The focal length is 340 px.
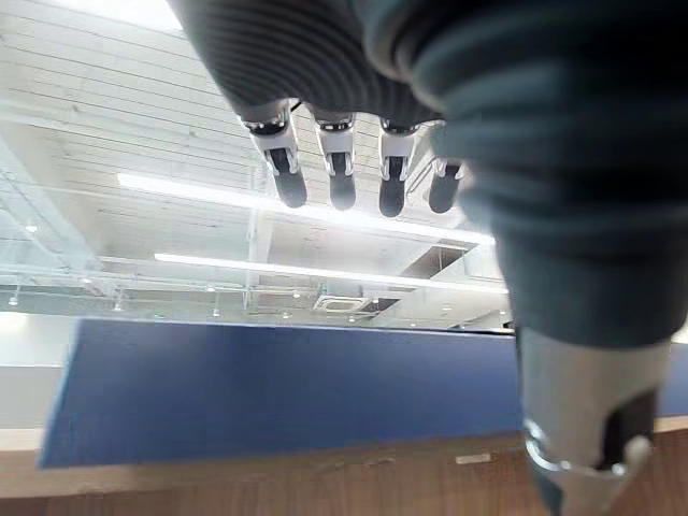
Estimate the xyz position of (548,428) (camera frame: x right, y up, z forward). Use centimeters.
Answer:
(4.2, -3.2, 7.2)

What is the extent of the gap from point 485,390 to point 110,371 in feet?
0.458

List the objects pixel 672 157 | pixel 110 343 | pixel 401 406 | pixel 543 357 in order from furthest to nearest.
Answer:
pixel 401 406 > pixel 110 343 > pixel 543 357 > pixel 672 157

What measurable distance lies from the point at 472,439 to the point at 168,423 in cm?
11.2

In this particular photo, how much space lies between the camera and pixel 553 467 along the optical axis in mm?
74

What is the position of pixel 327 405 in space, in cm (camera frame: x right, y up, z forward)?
(-0.9, -4.5, 11.8)

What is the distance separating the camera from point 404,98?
8.5cm

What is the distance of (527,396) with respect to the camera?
7.5 centimetres

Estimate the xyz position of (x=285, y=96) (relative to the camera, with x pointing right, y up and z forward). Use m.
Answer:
(-0.018, 0.049, 0.092)

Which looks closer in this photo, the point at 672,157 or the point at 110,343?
the point at 672,157

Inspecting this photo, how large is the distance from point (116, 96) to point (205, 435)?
216.7cm

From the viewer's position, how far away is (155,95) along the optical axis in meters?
1.708

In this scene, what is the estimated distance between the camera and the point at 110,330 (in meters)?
0.100

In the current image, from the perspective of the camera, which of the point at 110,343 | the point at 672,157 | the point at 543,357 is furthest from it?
the point at 110,343

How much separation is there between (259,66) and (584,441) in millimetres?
108

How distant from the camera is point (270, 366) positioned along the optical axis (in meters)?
0.115

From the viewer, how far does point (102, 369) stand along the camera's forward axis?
0.096 metres

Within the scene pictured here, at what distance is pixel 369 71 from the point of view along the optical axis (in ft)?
0.256

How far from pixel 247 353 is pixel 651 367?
10.4 cm

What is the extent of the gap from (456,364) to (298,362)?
0.235 feet

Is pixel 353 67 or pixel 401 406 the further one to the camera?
pixel 401 406

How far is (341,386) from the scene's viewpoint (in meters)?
0.123
